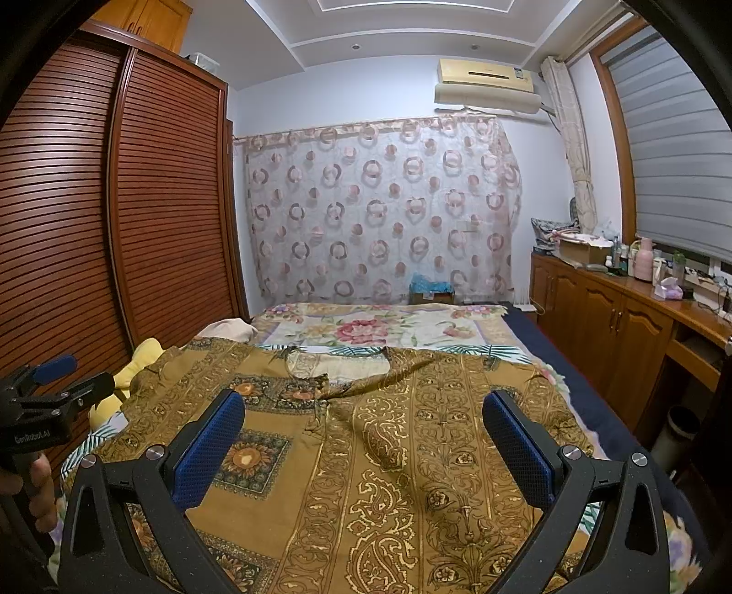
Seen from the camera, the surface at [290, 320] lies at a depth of 5 feet.
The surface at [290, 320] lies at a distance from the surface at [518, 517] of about 5 feet.
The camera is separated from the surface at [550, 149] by 6 feet.
